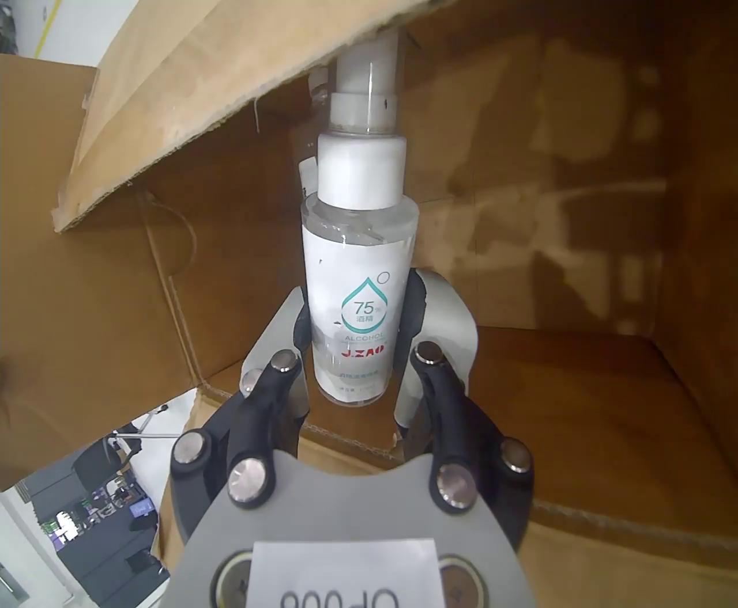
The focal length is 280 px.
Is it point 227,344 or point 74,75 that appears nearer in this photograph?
point 74,75

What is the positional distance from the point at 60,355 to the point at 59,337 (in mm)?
11

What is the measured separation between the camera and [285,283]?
0.29m

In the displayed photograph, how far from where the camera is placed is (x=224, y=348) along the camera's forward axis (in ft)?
0.78

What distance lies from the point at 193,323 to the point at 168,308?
0.02m

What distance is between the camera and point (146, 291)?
188 millimetres

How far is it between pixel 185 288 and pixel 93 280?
0.06 meters

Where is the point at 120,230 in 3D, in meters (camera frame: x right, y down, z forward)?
(-0.155, -0.041, 0.173)

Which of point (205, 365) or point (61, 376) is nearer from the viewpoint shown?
point (61, 376)

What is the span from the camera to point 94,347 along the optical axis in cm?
16.5

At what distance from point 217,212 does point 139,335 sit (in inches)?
4.32

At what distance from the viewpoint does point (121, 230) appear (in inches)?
6.84

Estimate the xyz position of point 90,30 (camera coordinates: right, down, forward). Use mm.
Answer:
(-1828, -1796, 1613)

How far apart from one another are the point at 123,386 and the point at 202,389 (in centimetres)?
5.6

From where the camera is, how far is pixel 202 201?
0.22 meters

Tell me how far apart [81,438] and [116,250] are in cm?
12.2

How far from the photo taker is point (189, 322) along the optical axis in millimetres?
213

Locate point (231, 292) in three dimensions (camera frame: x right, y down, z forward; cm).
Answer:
(-11.1, -0.1, 24.0)

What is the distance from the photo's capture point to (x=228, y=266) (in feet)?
0.78

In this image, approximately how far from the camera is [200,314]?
22.0 cm
